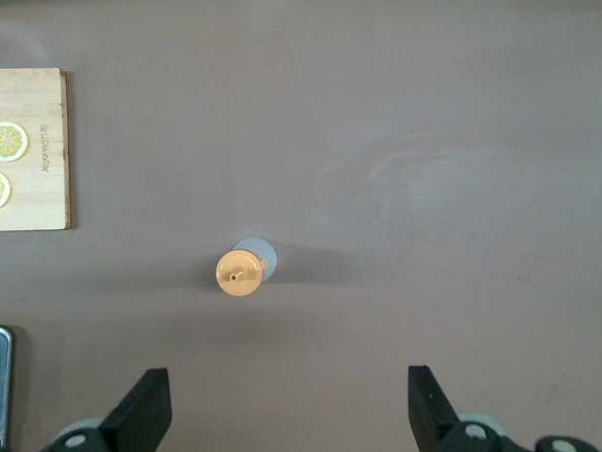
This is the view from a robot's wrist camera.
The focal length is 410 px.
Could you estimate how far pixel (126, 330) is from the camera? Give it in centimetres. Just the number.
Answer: 63.3
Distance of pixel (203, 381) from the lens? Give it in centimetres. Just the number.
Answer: 63.0
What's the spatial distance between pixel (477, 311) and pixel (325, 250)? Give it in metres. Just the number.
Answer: 0.256
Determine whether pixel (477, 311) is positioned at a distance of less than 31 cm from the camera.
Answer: nope
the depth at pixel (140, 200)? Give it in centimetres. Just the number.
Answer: 63.0
